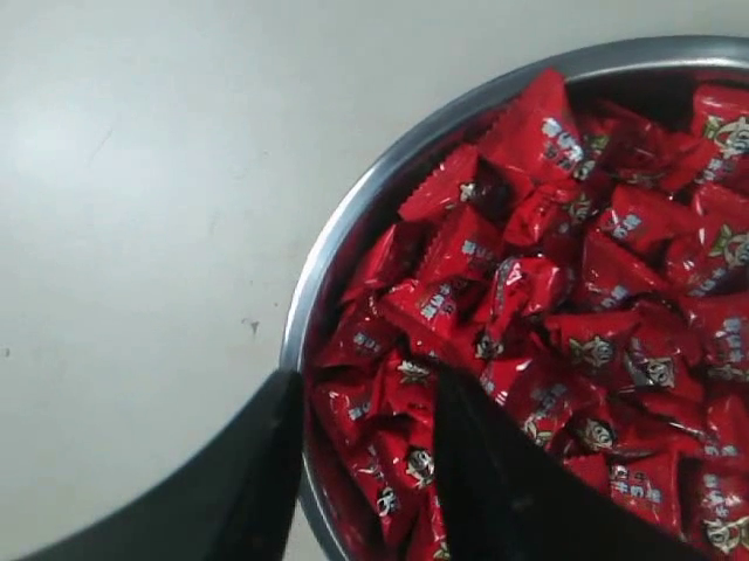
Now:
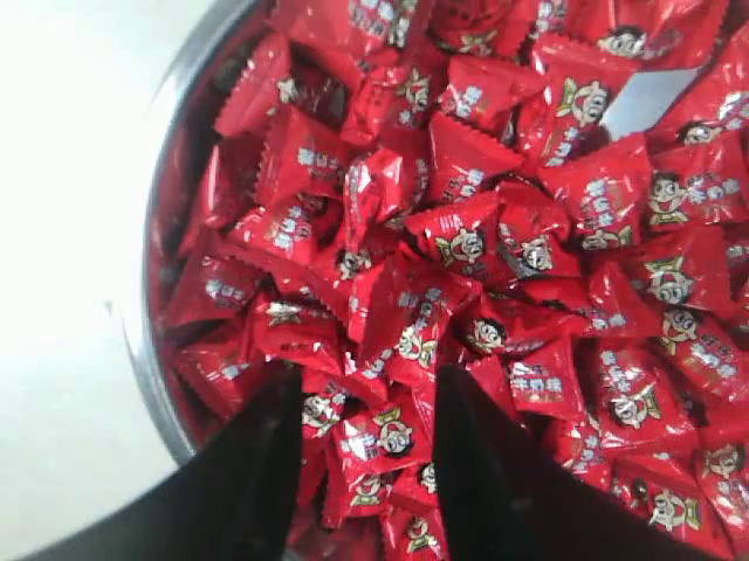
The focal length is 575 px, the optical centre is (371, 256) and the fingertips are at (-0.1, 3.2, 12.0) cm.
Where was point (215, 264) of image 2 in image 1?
[366, 320]
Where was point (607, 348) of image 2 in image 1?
[712, 473]
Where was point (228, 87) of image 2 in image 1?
[418, 181]
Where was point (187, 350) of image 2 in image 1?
[322, 386]
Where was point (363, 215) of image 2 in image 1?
[508, 306]
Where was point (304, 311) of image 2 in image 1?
[431, 375]
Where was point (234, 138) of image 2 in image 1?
[412, 222]
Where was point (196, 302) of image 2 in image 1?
[342, 349]
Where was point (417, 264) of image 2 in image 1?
[547, 359]
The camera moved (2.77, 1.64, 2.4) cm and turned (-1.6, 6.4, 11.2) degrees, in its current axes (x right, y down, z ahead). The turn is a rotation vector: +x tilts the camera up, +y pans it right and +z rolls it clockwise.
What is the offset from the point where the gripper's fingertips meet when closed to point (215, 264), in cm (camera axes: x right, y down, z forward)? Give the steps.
Match in image 1: (366, 320)
Lens distortion: small
Corrected for the turn = (366, 320) rotated by (1.6, -6.4, -11.2) degrees = (313, 310)
Parallax in x = 313 - 215 = 98 px
Pixels from centre = 313 - 371 = -58 px
Depth = (focal length * move right - pixels from centre * move ahead) / parallax = (575 * 2.77 - (-58) * 2.4) / 98 = (1592.75 - (-139.2)) / 98 = 1731.95 / 98 = 17.7 cm
Right of the camera = (x - centre x) * depth / focal length = (215 - 371) * 17.7 / 575 = -4.8 cm
Down from the camera = (y - centre y) * depth / focal length = (264 - 256) * 17.7 / 575 = 0.2 cm
From the fingertips = (right, down, depth) - fingertips = (-4.8, 0.2, 17.7) - (-0.1, 3.2, 12.0) = (-4.7, -3.0, 5.7) cm
Would the fingertips close on that exact spot? no
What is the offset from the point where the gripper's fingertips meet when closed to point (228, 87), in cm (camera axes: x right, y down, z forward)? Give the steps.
Match in image 1: (418, 181)
Lens distortion: small
Corrected for the turn = (418, 181) rotated by (1.6, -6.4, -11.2) degrees = (337, 163)
Parallax in x = 337 - 228 = 109 px
Pixels from centre = 337 - 371 = -34 px
Depth = (focal length * move right - pixels from centre * move ahead) / parallax = (575 * 2.77 - (-34) * 2.4) / 109 = (1592.75 - (-81.6)) / 109 = 1674.35 / 109 = 15.4 cm
Right of the camera = (x - centre x) * depth / focal length = (228 - 371) * 15.4 / 575 = -3.8 cm
Down from the camera = (y - centre y) * depth / focal length = (87 - 256) * 15.4 / 575 = -4.5 cm
From the fingertips = (right, down, depth) - fingertips = (-3.8, -4.5, 15.4) - (-0.1, 3.2, 12.0) = (-3.7, -7.7, 3.4) cm
Would the fingertips close on that exact spot? no
